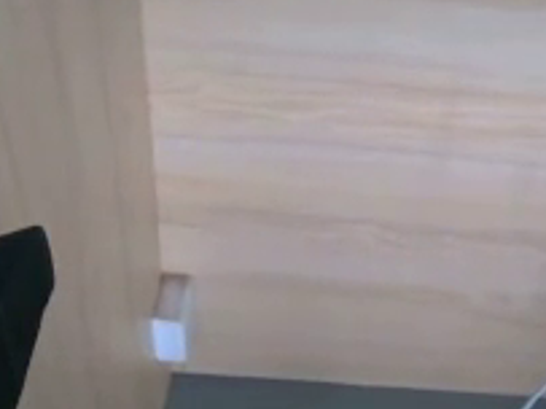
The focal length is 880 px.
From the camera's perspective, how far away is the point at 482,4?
0.901 meters

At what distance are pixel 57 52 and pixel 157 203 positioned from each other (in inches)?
18.52

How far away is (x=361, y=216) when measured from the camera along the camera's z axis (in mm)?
1095

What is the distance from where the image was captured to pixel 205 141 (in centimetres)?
103.5

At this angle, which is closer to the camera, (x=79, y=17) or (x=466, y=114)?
(x=79, y=17)

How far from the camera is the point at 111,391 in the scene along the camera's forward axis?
91.1cm

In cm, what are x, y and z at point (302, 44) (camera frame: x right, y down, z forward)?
(3.4, -16.0, 94.6)

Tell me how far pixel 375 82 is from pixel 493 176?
0.618ft

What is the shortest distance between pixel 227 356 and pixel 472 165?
1.543 feet

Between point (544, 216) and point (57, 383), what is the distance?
629 mm

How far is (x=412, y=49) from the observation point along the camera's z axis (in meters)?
0.941

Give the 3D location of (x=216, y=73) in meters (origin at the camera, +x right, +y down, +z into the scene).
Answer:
(-0.056, -0.133, 0.976)

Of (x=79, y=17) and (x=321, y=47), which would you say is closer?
(x=79, y=17)

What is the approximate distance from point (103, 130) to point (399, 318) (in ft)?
1.854

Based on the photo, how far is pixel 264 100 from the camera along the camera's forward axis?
0.995m

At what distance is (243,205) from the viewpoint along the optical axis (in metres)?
1.098

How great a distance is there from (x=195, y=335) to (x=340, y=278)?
0.233 meters

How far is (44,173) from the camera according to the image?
24.65 inches

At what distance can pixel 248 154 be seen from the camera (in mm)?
1046

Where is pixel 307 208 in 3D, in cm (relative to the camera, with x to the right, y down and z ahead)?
(4.5, 0.9, 109.0)

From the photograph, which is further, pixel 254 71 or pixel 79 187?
pixel 254 71
